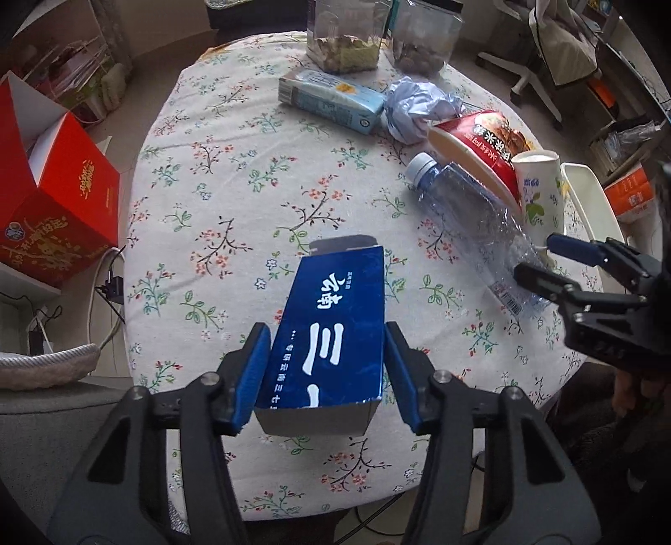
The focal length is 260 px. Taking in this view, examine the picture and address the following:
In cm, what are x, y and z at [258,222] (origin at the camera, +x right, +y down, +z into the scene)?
(-5.7, -3.5, 21.7)

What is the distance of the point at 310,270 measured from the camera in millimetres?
163

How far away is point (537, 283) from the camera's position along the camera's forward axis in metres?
0.13

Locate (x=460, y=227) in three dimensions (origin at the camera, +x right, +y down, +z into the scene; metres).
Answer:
(0.119, -0.031, 0.201)

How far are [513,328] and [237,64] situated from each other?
19.84 inches

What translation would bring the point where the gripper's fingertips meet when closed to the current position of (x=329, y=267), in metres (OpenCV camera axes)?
(0.004, -0.033, 0.030)

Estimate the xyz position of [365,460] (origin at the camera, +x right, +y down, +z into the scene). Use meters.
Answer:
(0.032, 0.155, 0.158)

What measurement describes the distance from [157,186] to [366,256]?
0.748 ft

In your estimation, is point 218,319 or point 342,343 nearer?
point 342,343

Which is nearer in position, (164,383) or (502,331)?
(164,383)

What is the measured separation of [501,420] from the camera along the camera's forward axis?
5.7cm

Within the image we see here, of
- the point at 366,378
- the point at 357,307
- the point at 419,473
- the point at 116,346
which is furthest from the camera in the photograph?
the point at 116,346

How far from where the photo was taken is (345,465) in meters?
0.15

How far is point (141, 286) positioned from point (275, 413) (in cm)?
18.1

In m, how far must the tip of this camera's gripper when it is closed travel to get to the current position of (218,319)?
0.10

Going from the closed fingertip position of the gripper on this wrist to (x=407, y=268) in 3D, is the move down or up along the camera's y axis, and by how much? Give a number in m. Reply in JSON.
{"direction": "up", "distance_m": 0.030}

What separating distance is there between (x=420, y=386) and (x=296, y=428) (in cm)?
5.9

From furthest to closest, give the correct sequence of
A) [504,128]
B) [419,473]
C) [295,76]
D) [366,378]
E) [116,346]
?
[116,346] → [295,76] → [504,128] → [419,473] → [366,378]

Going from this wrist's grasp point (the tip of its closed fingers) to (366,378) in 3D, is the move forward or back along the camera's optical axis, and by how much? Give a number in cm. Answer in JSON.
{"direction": "back", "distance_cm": 3.6}

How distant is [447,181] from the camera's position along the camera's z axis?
190 mm

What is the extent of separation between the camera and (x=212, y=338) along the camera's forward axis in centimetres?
18.3

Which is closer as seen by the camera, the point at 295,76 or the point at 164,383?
the point at 164,383

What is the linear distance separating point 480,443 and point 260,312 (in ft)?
0.77

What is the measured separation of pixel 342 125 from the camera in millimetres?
261

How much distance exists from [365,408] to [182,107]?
393mm

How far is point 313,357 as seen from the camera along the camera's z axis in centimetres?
10.8

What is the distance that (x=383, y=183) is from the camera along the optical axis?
0.24m
